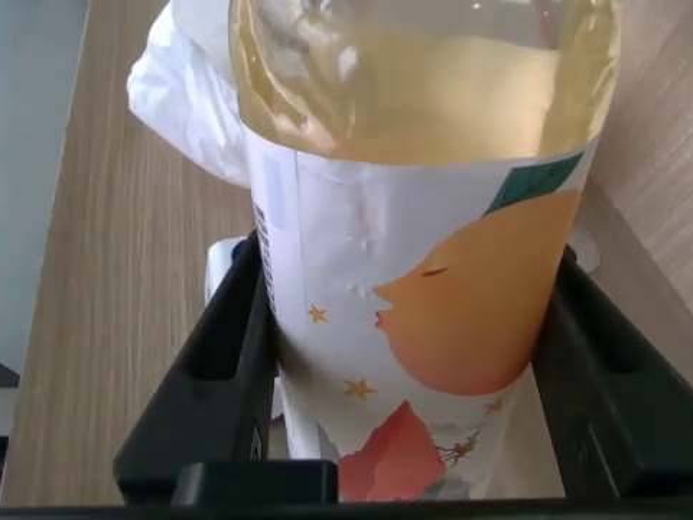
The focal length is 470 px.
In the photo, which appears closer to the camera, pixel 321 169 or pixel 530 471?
pixel 321 169

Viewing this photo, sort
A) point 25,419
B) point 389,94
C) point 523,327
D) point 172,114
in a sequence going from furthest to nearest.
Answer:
point 172,114, point 25,419, point 523,327, point 389,94

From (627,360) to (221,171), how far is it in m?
0.301

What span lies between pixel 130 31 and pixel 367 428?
487mm

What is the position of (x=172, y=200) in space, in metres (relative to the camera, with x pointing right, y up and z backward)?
(-0.125, 0.044, -0.341)

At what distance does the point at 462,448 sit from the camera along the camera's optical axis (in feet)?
0.368

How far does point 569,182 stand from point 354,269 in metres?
0.036

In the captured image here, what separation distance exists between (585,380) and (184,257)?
277 mm

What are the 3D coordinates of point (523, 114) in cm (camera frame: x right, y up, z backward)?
(2.5, 2.0, -6.6)

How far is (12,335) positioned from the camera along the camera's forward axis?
968mm

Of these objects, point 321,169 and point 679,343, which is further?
point 679,343

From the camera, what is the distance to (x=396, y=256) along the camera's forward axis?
74 mm

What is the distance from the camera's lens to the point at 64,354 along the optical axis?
0.259 metres

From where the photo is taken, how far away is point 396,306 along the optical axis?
8.1 cm

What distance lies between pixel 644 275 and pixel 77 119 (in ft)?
1.574

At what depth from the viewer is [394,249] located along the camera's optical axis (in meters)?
0.073

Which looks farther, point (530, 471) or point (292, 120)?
point (530, 471)

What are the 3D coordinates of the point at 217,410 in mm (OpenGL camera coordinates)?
(-21, -25, -77)

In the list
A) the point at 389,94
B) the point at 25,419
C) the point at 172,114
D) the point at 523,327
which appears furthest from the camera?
the point at 172,114

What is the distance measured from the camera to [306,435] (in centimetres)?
11.4

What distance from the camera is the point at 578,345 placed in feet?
0.275

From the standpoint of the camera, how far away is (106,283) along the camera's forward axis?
0.953ft
